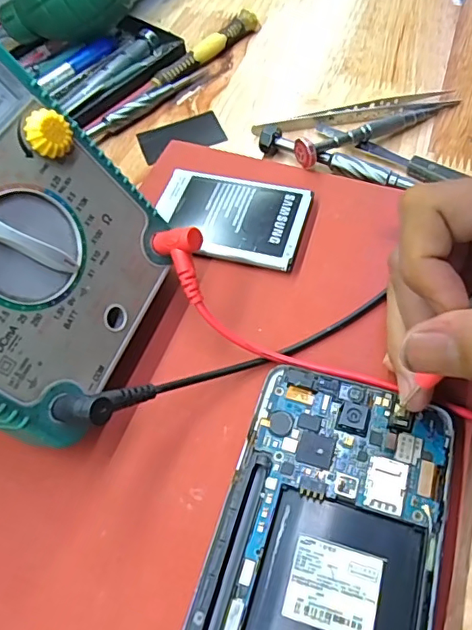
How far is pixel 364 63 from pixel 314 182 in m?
0.13

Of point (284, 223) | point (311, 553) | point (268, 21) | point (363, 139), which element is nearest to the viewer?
point (311, 553)

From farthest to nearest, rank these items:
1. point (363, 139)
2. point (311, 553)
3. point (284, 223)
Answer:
point (363, 139), point (284, 223), point (311, 553)

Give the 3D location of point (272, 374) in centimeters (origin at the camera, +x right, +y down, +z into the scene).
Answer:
(1.6, 2.4, 22.7)

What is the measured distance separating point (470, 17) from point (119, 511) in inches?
15.64

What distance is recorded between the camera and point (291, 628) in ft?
0.61

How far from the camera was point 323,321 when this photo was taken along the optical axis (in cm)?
24.2

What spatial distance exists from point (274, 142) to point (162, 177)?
0.07 metres

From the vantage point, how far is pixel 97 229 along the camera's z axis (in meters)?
0.21

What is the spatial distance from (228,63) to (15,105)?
0.691 feet

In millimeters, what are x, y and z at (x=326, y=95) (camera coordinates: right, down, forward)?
(60, -146, 335)

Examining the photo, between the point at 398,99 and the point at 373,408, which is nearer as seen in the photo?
the point at 373,408

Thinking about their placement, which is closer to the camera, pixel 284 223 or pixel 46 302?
pixel 46 302

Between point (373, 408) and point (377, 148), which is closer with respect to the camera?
point (373, 408)

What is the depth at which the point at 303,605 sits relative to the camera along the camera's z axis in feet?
0.62

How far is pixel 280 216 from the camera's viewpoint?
0.877ft

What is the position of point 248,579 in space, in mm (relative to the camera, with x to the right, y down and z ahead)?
(5, 89, 190)

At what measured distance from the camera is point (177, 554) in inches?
7.96

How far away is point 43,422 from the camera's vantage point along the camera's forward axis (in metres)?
0.20

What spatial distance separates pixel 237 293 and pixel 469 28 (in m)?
0.28

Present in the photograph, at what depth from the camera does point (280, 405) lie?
0.719ft

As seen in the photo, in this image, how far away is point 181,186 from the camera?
287 mm

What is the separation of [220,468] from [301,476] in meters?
0.03
